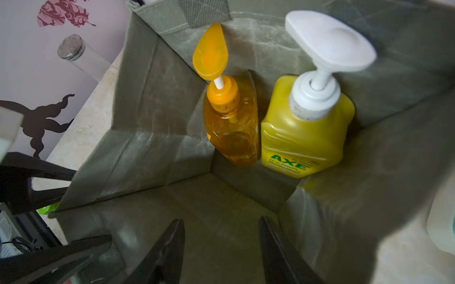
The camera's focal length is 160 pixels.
**Question:** How far should the end effector advance along its axis to be level with the yellow AXE pump bottle at (303, 137) in mm? Use a full sentence.
**Answer:** Along the gripper's pointing direction, the yellow AXE pump bottle at (303, 137) lies ahead of the fingertips by 65 millimeters.

**Question:** What is the fingertip distance to the orange pump bottle at (231, 132) in mm? Use a full sentence.
**Answer:** From the fingertips, the distance to the orange pump bottle at (231, 132) comes to 113 millimeters.

**Question:** wrist camera vertical offset from the tool axis to the yellow AXE pump bottle at (303, 137)
In mm, please. Use a full sentence.
**Answer:** To line the gripper up with the yellow AXE pump bottle at (303, 137) in its own frame, it must move 24 millimeters up.

**Question:** Is the yellow AXE pump bottle at (303, 137) on the left or right of the gripper as seen in the photo? Use a full sentence.
**Answer:** Horizontally, the yellow AXE pump bottle at (303, 137) is offset from the gripper to the right.

